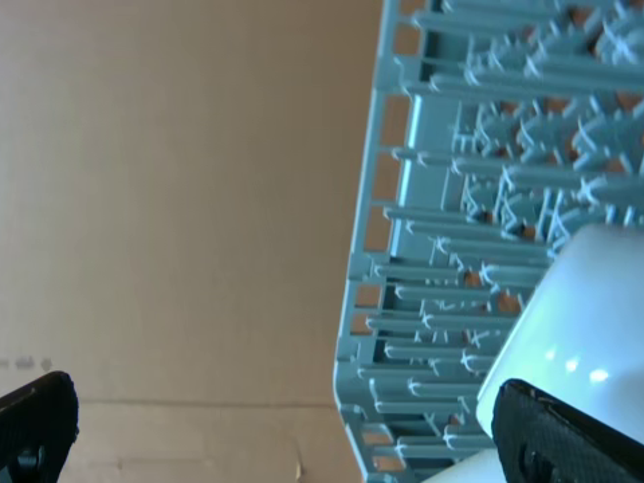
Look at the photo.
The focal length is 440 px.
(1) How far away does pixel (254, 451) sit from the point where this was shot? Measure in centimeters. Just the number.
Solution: 57.0
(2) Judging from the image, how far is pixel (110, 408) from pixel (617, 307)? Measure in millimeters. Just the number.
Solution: 551
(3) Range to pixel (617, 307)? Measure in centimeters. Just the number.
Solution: 14.1
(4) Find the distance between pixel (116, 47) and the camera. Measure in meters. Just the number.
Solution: 0.451
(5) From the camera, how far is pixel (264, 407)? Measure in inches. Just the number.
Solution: 22.1
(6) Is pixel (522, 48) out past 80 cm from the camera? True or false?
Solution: False.
